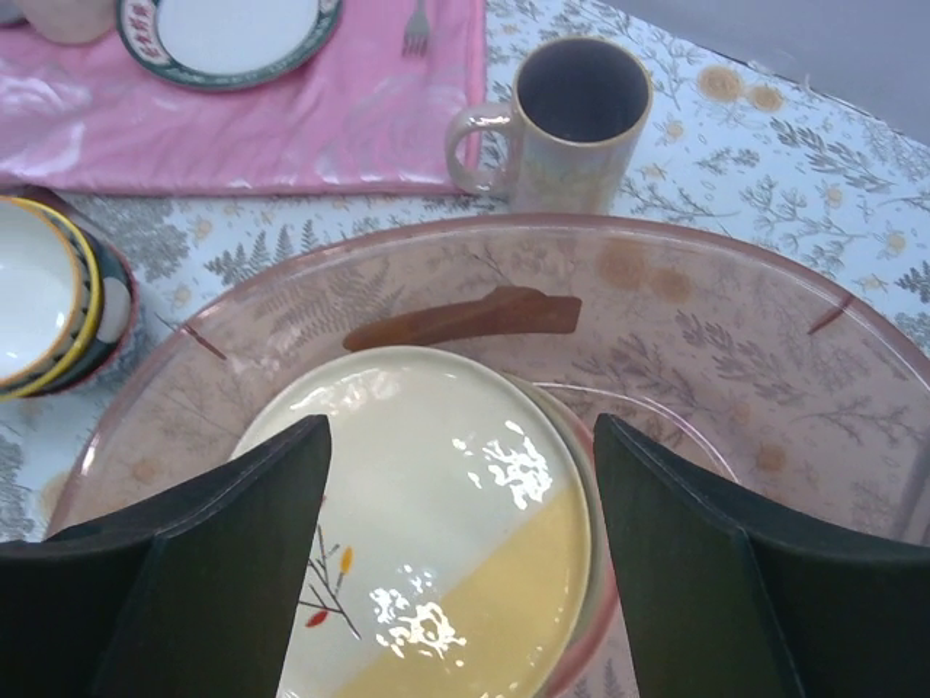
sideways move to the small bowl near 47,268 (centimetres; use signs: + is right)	-24.2
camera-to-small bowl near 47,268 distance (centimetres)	32.7
